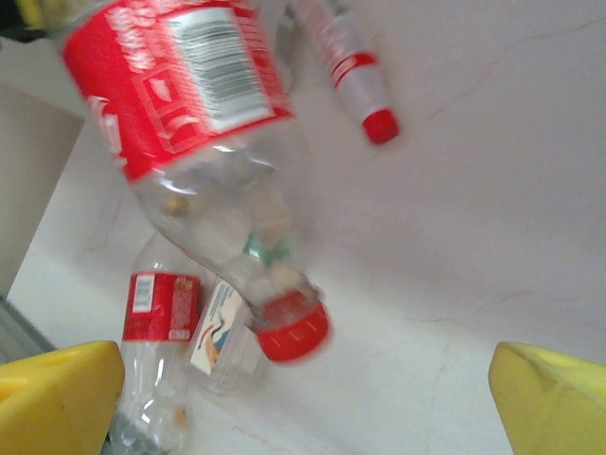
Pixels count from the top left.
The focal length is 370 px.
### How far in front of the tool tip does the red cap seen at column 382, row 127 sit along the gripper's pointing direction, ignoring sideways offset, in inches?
10.1 inches

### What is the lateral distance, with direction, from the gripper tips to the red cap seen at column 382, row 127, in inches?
right: 2.6 inches

